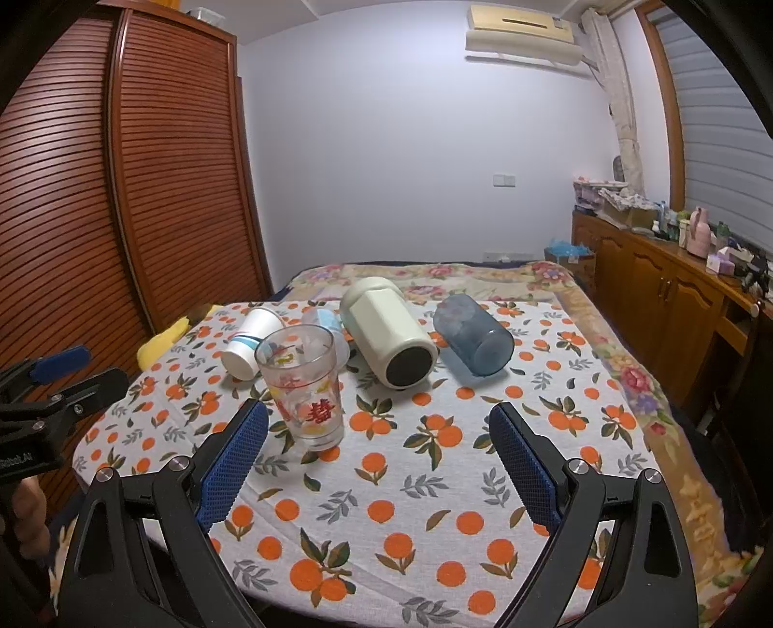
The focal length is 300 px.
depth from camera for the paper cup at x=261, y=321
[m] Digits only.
0.373

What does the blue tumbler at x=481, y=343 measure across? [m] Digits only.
0.060

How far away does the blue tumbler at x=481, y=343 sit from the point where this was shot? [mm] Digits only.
303

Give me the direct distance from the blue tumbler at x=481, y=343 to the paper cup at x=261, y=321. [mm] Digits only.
274

